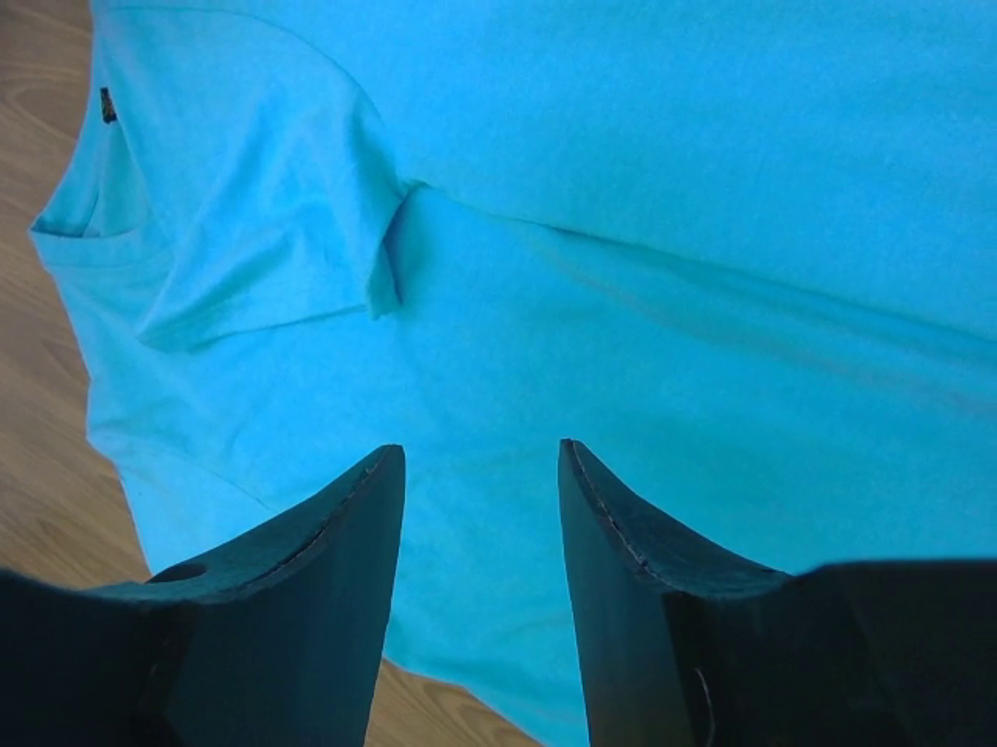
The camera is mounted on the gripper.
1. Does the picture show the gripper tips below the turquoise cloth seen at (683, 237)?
Yes
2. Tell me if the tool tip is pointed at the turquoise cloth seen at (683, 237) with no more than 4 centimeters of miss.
No
